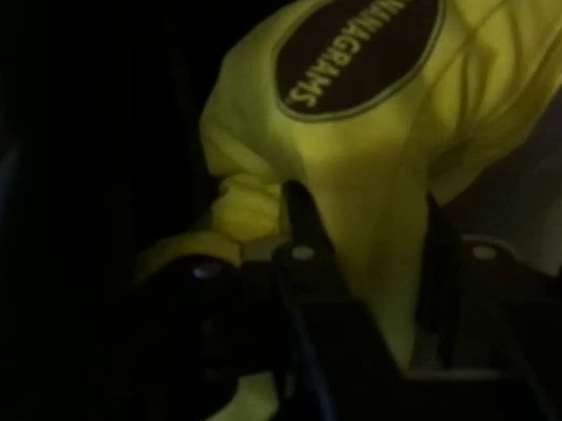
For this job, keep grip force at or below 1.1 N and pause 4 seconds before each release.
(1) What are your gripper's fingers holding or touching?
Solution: A yellow fabric pouch
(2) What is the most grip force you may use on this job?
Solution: 1.1 N
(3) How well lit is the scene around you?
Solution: Very dark and dimly lit
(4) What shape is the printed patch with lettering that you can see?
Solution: Oval
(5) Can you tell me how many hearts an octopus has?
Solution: An octopus has three hearts.
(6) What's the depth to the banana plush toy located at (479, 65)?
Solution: The banana plush toy located at (479, 65) appears at a camera distance of 147mm.
